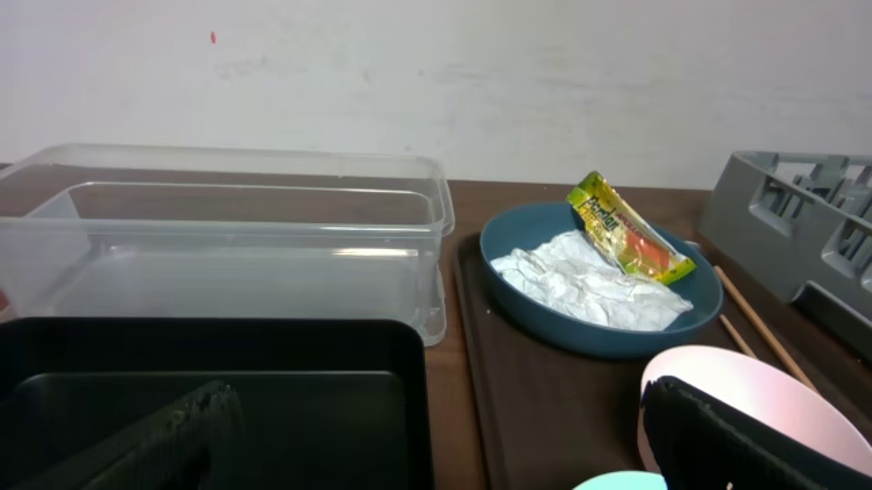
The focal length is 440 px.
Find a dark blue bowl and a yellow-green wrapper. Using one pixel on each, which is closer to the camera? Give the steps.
Dark blue bowl: at (572, 334), depth ≈ 32.5 cm
Yellow-green wrapper: at (620, 234), depth ≈ 43.7 cm
Comparison: 32.5 < 43.7
Closer to the camera: dark blue bowl
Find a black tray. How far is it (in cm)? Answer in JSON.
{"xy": [273, 346], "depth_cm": 30.1}
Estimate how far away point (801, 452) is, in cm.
6.2
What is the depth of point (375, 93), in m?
0.558
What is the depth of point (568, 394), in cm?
31.2
